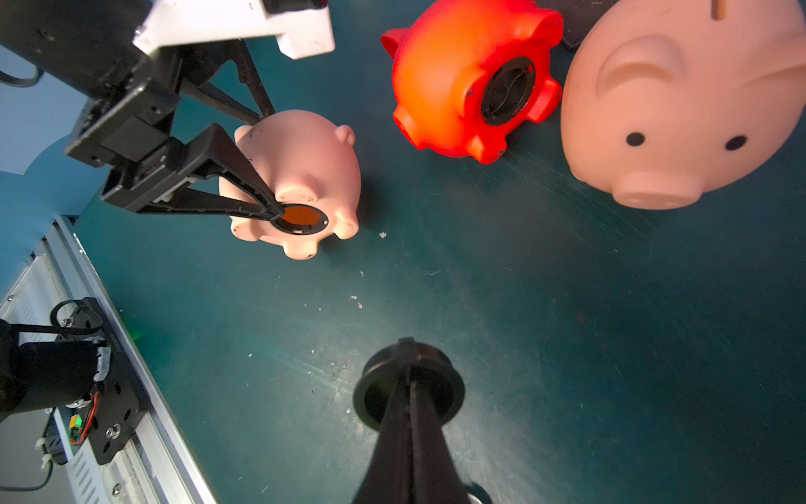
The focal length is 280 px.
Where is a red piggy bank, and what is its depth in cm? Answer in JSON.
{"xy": [474, 82], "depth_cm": 17.6}
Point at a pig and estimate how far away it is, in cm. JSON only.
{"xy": [300, 153], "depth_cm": 20.9}
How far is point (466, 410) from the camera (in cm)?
20.4
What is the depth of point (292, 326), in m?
0.270
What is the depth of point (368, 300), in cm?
25.2
